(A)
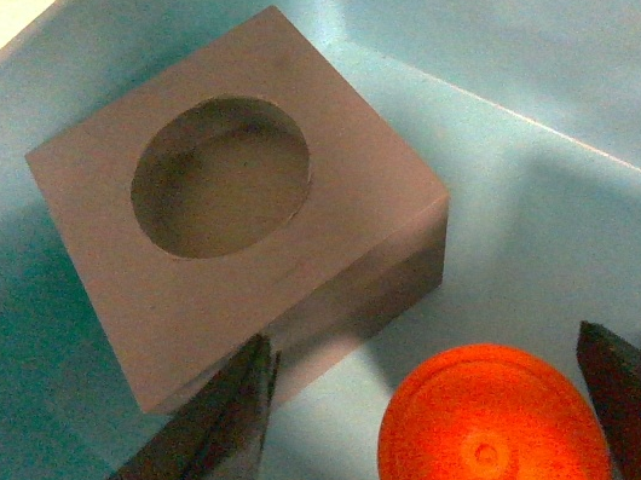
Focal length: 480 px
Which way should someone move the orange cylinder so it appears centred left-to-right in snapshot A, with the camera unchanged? Left.
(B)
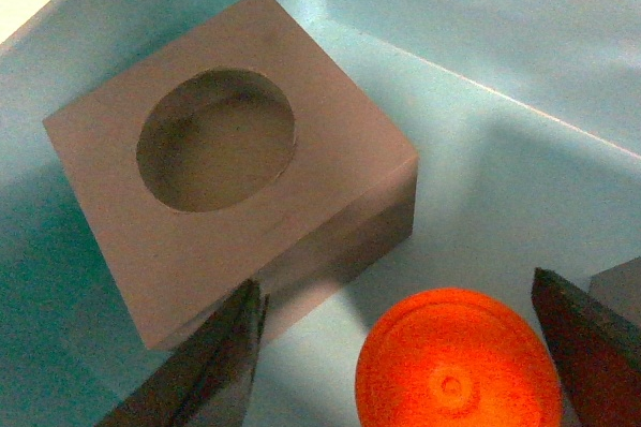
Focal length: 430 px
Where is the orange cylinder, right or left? Right.
